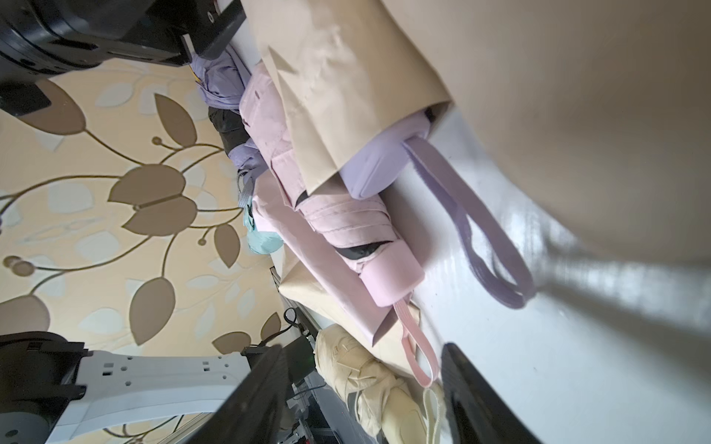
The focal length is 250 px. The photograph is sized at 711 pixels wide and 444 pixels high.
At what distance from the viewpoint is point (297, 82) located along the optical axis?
10.0cm

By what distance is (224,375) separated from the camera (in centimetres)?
38.8

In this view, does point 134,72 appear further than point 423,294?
Yes

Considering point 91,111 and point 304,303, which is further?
point 91,111

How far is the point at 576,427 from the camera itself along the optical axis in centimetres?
10.3

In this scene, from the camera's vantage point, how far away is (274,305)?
799 mm

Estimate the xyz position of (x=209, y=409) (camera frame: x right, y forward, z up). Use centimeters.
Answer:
(-22.2, 36.1, -26.0)

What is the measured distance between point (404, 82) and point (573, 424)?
144mm

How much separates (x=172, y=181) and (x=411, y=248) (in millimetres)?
650

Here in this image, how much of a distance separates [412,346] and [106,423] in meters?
0.38

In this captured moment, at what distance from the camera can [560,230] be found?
0.271ft

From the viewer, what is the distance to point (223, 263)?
2.242ft

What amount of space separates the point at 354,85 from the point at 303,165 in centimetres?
4.2

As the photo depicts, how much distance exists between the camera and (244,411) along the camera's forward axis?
0.06m

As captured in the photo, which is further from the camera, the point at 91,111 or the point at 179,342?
the point at 179,342

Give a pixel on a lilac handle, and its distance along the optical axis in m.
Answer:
(373, 172), 0.091 m

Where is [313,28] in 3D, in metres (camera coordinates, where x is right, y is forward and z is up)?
(-0.017, 0.086, 0.061)

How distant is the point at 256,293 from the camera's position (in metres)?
0.76
